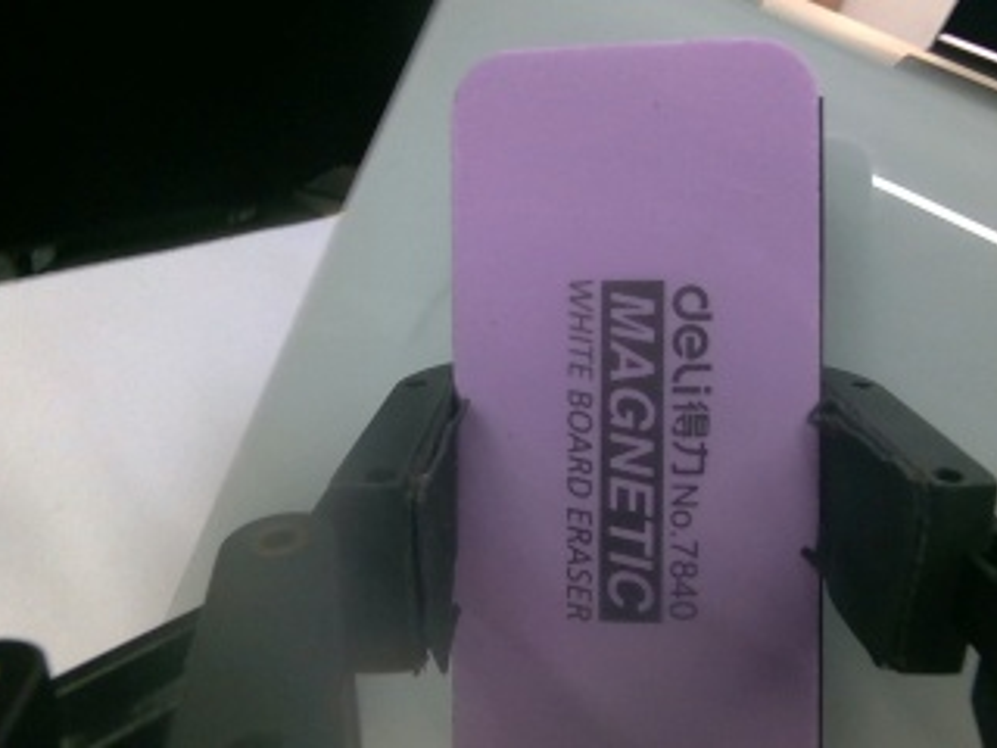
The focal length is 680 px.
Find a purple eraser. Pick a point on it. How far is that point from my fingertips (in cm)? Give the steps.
Where the fingertips would meet: at (622, 413), depth ≈ 11.2 cm
Purple eraser: at (640, 260), depth ≈ 8.9 cm
Forward = object depth - fingertip depth = 8.9 - 11.2 = -2.3 cm
Right of the fingertips ≈ 0.1 cm
Down from the fingertips ≈ -2.1 cm
Distance = sqrt(forward^2 + right^2 + down^2) = sqrt((-2.3)^2 + 0.1^2 + (-2.1)^2) = 3.1 cm
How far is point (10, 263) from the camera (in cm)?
128.8
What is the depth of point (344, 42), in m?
1.380
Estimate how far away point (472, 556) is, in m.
0.092
